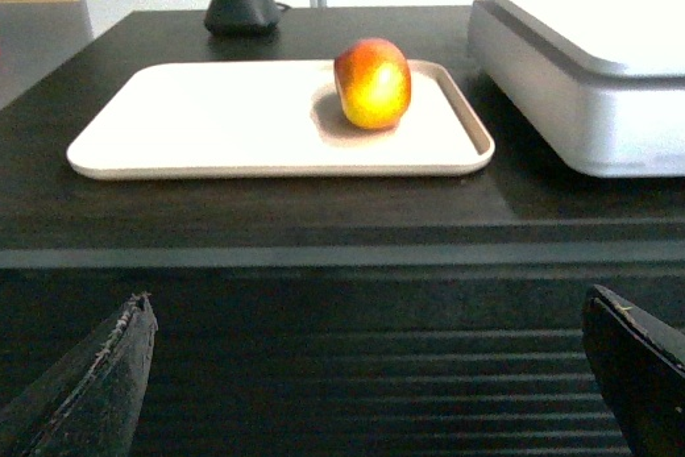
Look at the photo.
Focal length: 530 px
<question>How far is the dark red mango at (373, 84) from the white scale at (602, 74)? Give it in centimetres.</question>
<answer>15.4 centimetres</answer>
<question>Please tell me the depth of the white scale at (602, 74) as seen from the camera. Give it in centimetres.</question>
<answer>30.0 centimetres</answer>
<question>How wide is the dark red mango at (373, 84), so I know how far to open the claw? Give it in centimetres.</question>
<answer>5.8 centimetres</answer>
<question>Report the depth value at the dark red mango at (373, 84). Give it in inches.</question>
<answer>15.5 inches</answer>
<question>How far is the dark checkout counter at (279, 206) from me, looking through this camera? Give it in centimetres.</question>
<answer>33.5 centimetres</answer>
